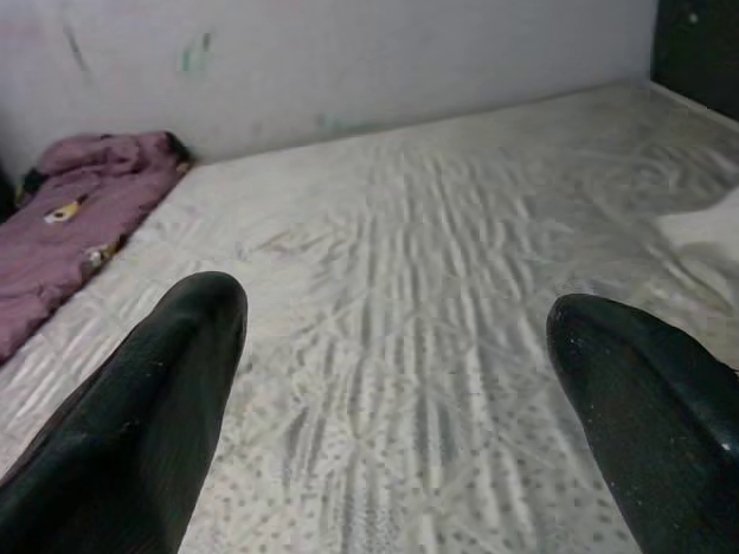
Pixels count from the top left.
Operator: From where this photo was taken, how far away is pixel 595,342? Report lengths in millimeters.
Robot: 84 mm from the camera.
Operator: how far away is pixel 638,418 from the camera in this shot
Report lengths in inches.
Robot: About 2.9 in from the camera.
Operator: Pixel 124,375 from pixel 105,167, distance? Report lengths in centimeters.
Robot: roughly 144.8 cm
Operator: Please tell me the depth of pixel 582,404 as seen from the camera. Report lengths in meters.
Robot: That's 0.090 m.
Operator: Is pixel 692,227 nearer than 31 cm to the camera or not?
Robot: no
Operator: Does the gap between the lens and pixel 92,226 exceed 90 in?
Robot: no
